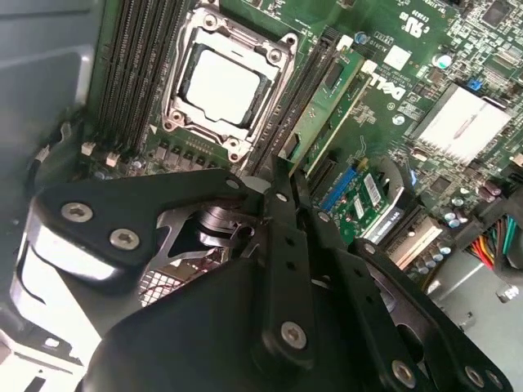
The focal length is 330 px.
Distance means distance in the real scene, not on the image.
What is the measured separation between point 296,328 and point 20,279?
0.07 m

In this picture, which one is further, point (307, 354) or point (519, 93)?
point (519, 93)

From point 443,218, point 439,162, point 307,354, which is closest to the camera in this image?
point 307,354

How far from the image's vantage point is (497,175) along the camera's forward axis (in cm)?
24.4

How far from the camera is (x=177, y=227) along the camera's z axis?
0.10 m

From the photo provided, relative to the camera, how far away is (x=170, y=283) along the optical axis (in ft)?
0.92

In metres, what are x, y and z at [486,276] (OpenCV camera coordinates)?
(0.174, 0.064, 0.246)

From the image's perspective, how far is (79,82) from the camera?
23.3 cm

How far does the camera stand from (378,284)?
0.368 ft

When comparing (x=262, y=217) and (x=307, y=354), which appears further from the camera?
(x=262, y=217)

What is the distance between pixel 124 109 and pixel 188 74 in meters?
0.06

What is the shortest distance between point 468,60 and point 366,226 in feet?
0.42

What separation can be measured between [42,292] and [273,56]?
0.19m

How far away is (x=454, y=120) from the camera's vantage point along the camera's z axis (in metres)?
0.21

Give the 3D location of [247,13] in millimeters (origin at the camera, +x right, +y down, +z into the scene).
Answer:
(-8, -115, 205)

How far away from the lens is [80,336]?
0.230 ft

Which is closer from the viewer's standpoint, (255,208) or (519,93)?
(255,208)

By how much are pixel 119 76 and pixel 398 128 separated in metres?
0.20

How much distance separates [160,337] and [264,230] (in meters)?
0.05

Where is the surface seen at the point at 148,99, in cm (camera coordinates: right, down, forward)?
(-8.3, -6.9, 23.9)

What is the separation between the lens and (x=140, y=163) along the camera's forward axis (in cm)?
26.2

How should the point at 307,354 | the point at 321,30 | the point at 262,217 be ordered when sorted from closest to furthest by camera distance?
1. the point at 307,354
2. the point at 262,217
3. the point at 321,30

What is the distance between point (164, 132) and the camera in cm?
25.4
